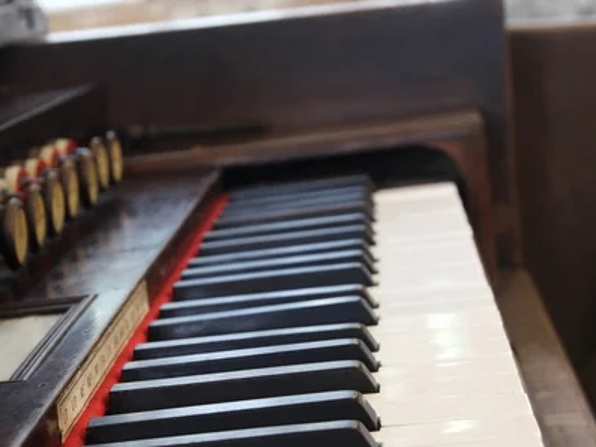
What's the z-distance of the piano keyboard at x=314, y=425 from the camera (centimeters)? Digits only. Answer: 52.2
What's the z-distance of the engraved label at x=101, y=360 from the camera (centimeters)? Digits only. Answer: 59.0
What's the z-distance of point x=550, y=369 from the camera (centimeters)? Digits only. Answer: 81.7
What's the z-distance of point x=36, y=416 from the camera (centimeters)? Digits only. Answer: 52.3
